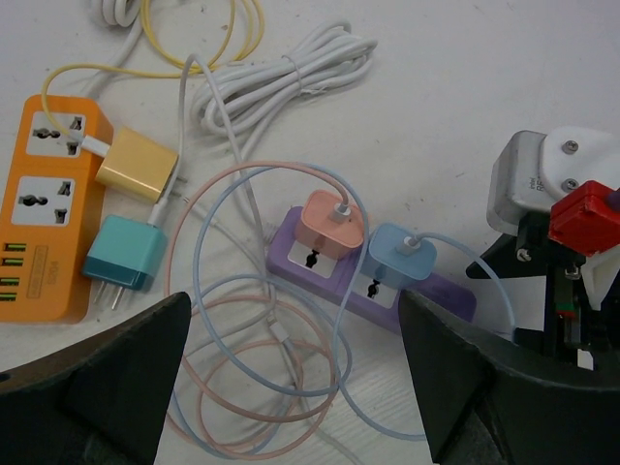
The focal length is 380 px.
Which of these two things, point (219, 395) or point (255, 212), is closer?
point (219, 395)

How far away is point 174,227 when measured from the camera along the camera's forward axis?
287 millimetres

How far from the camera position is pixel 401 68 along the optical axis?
366 millimetres

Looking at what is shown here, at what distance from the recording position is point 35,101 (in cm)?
26.2

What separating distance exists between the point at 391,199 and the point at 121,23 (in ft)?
0.879

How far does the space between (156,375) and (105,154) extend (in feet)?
0.654

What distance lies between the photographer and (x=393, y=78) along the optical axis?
14.19 inches

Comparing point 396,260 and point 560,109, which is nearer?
point 396,260

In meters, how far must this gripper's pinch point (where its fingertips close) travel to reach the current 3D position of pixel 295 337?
0.143

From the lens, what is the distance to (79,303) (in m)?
0.249

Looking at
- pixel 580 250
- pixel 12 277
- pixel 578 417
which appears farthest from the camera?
pixel 12 277

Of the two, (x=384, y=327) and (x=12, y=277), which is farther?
(x=384, y=327)

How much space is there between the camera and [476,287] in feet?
1.043

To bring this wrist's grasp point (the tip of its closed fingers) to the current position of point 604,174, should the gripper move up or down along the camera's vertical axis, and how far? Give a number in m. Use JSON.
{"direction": "up", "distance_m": 0.048}

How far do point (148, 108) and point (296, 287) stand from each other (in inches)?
7.52

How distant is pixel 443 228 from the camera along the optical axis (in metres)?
0.327

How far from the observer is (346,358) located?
28.4 cm

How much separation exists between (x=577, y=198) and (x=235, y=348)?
22.8 centimetres

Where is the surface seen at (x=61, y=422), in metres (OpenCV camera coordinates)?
(-0.049, 0.036, 0.072)

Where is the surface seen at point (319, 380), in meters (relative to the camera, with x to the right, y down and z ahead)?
(0.002, 0.106, 0.276)

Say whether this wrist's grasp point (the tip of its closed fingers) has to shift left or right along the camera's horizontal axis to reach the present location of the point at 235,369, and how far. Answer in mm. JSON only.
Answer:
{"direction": "left", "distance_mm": 49}

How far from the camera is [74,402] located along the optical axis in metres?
0.076

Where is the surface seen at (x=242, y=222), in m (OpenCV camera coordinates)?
(-0.058, -0.010, 0.297)

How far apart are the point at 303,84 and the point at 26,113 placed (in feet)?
0.675

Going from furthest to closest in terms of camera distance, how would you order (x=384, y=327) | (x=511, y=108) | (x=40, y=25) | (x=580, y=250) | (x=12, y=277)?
(x=511, y=108) > (x=40, y=25) > (x=384, y=327) > (x=12, y=277) > (x=580, y=250)

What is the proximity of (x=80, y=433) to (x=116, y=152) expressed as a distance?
0.727 ft

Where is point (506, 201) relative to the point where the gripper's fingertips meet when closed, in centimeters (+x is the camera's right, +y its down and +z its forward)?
(8.4, -3.8, 0.3)
